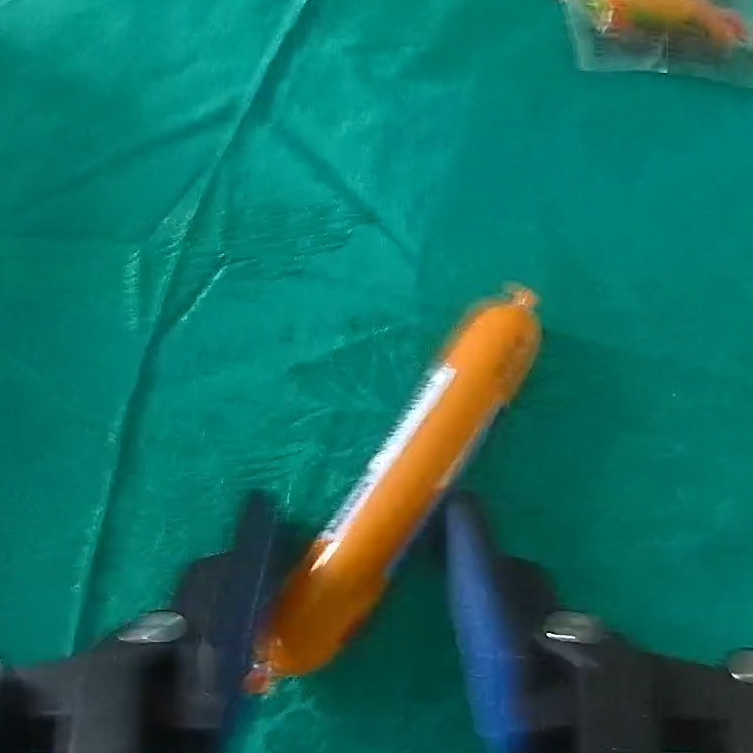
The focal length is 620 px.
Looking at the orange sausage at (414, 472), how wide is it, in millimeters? 14 mm
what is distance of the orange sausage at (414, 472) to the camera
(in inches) 4.6 in
